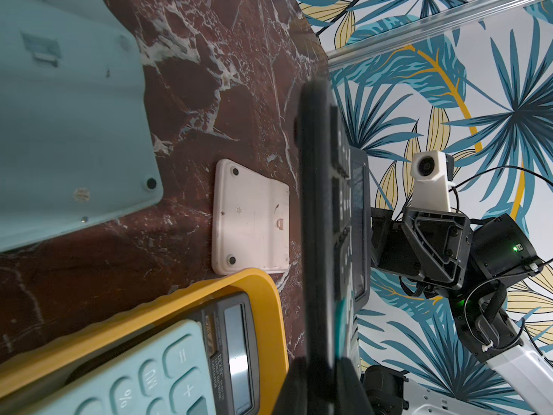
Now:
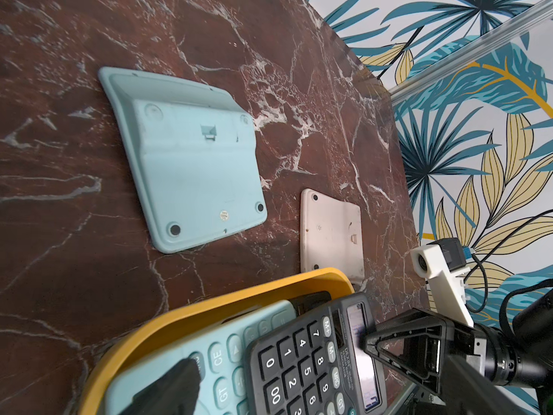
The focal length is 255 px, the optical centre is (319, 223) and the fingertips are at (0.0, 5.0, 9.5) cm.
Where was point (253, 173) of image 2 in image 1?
[141, 131]
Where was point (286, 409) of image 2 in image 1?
out of view
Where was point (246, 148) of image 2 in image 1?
[125, 90]
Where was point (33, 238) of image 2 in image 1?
out of view
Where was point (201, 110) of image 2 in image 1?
[25, 3]
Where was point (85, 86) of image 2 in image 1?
out of view
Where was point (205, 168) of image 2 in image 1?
[36, 113]
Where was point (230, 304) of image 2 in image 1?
[81, 355]
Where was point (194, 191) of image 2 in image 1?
[12, 153]
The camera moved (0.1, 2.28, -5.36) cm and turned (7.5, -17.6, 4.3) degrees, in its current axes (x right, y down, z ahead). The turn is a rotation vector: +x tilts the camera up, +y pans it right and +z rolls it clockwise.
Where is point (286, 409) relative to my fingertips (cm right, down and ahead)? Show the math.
In image 1: out of view, so can't triangulate
Estimated depth ≈ 18.5 cm
Right of the camera ≈ -2.4 cm
Down from the camera ≈ 12.6 cm
From the fingertips = (right, down, depth) − fingertips = (-2.4, 12.6, 18.5) − (0.0, 5.0, 9.5) = (-2.4, 7.6, 9.0) cm
Would closing now pinch that exact spot? no
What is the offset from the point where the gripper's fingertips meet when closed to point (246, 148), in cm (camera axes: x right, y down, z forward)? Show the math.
In image 1: (125, 90)
Lens distortion: small
Without the rotation = (125, 90) rotated by (-7.5, 17.6, -4.3) degrees = (228, 156)
Shift in x = 228 − 246 = -18 px
Pixels from centre = 228 − 319 = -91 px
Depth = (focal length × move right − pixels from centre × move ahead) ÷ shift = (255 × 0.1 − (-91) × (-5.36)) ÷ (-18) = (25.5 − 487.76) ÷ (-18) = -462.26 ÷ (-18) = 25.7 cm
Right of the camera ≈ -7.4 cm
Down from the camera ≈ -7.1 cm
From the fingertips = (right, down, depth) − fingertips = (-7.4, -7.1, 25.7) − (0.0, 5.0, 9.5) = (-7.4, -12.1, 16.2) cm
Would closing now pinch that exact spot? no
